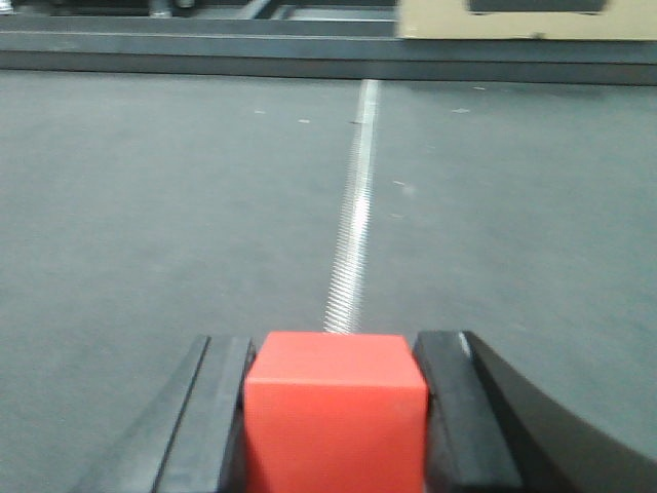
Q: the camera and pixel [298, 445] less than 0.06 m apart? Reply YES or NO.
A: NO
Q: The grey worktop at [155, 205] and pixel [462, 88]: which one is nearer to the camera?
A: The grey worktop at [155, 205]
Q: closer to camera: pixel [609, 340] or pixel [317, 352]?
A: Pixel [317, 352]
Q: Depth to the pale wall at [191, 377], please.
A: This photo doesn't show any pale wall.
